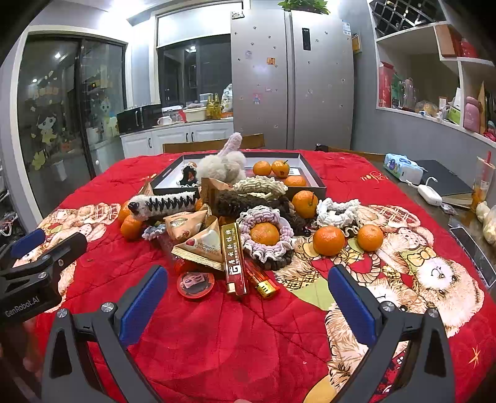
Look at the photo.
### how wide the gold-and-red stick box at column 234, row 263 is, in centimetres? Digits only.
1.9

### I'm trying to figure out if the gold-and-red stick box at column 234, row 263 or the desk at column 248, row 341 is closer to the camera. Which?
desk

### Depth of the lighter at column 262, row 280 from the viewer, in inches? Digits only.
6.7

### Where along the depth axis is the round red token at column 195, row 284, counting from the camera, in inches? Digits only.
6.7

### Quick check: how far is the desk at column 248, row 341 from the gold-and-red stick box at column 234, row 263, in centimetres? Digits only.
7.3

